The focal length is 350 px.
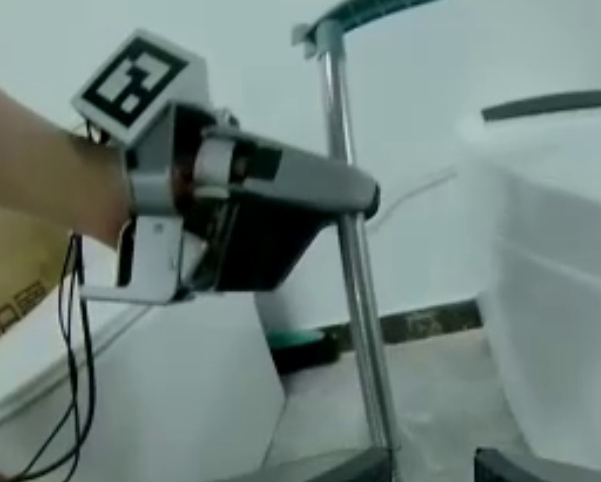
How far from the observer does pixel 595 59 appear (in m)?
0.528

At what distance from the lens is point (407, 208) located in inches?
29.38

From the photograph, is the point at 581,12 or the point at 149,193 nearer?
the point at 149,193

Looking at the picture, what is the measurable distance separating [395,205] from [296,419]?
52.0cm

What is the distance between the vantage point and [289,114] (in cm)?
75.5

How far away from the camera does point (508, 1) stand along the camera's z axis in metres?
0.557

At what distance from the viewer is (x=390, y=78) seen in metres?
0.676

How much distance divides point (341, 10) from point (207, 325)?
46.7cm

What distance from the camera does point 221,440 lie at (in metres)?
0.557

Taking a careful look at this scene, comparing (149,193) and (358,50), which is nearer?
(149,193)

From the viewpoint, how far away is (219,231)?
0.799 ft

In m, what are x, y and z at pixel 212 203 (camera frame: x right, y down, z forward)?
(-0.055, -0.023, 0.232)

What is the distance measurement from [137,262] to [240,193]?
0.238 ft

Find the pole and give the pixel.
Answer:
(362, 304)

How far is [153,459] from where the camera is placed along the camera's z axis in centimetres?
42.4

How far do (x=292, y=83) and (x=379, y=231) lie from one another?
362 millimetres

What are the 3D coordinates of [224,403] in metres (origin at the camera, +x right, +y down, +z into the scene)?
(-0.138, 0.262, 0.579)

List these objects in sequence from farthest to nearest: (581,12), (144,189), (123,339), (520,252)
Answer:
(581,12), (123,339), (520,252), (144,189)
